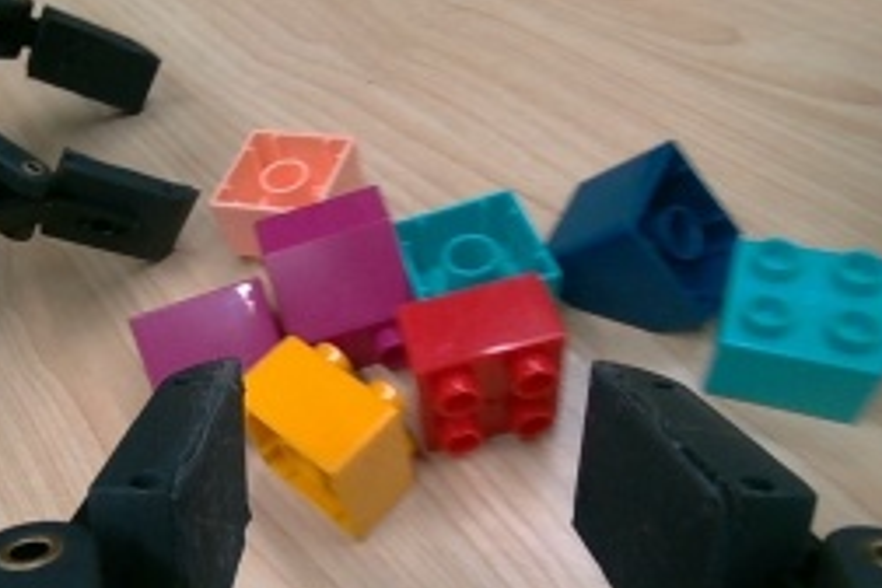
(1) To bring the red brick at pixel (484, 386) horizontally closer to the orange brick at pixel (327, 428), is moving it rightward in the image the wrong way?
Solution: yes
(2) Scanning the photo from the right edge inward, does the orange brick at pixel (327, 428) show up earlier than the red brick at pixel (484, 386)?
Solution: no
